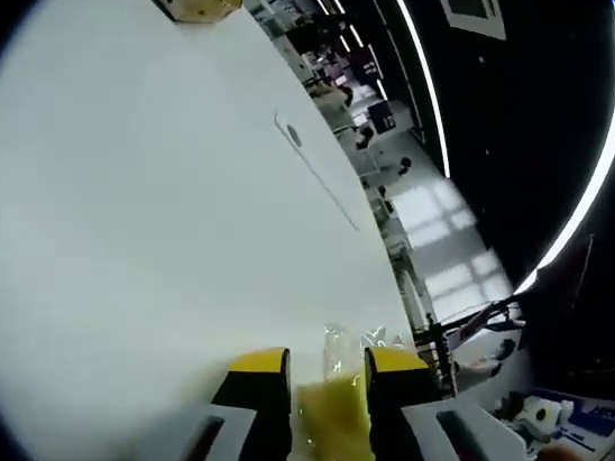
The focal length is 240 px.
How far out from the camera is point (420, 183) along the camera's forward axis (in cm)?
527.0

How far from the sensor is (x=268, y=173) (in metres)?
0.207

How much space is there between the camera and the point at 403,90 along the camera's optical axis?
17.271ft

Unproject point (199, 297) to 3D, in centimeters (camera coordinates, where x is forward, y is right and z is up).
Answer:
(9.0, -4.6, -2.8)

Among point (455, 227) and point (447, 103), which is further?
point (455, 227)

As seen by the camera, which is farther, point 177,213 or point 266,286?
point 266,286

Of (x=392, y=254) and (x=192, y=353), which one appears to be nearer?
(x=192, y=353)

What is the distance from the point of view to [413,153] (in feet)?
18.775

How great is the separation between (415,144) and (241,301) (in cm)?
691.5

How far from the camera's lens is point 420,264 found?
449.9 centimetres

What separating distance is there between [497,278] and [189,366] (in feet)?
17.472

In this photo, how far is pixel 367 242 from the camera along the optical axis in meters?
0.548

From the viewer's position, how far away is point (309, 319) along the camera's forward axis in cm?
16.3

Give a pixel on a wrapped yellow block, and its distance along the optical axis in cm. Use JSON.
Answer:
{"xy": [329, 420], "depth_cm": 9.7}

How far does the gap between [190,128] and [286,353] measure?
0.450ft

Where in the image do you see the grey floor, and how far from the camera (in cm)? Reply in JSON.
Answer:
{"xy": [448, 239], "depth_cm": 444.9}

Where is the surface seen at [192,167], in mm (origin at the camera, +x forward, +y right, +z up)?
(118, -64, 35)

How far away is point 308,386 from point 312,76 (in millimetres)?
3224

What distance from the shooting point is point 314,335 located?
0.524ft
